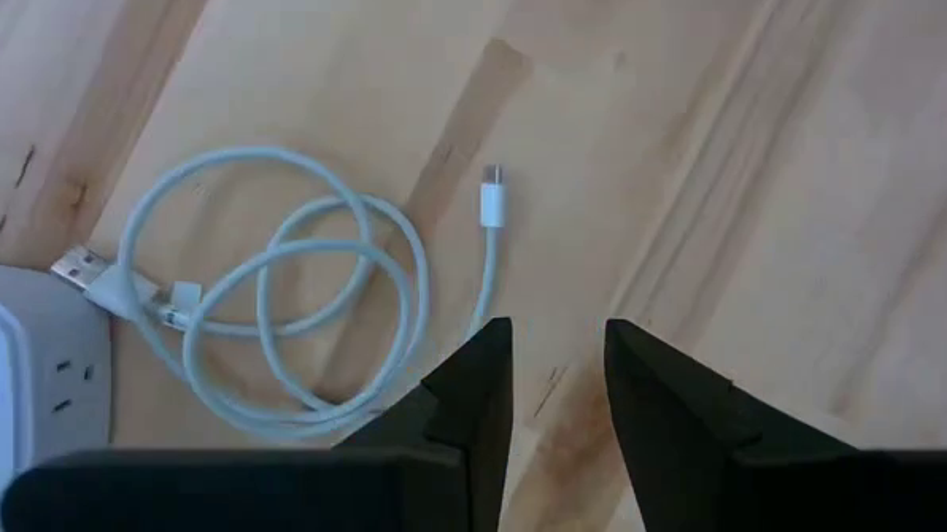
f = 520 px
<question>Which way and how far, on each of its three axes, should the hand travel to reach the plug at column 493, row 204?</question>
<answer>To land the fingertips on the plug at column 493, row 204, translate the gripper 0.018 m left, 0.005 m up and 0.096 m forward.</answer>
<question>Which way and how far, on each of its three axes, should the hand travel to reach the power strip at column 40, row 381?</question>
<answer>To land the fingertips on the power strip at column 40, row 381, translate the gripper 0.147 m left, 0.030 m down and 0.028 m forward.</answer>
